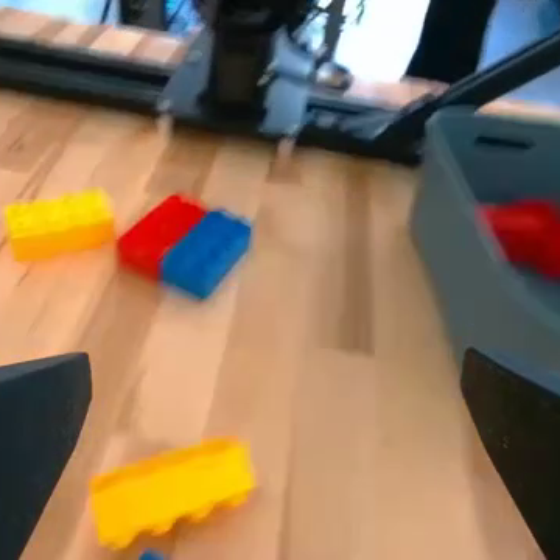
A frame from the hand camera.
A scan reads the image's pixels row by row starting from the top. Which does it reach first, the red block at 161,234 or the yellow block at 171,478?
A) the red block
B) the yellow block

A) the red block

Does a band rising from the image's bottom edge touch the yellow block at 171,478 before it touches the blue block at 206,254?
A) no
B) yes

B) yes

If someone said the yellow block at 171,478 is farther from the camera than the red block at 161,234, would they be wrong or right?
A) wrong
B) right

A) wrong

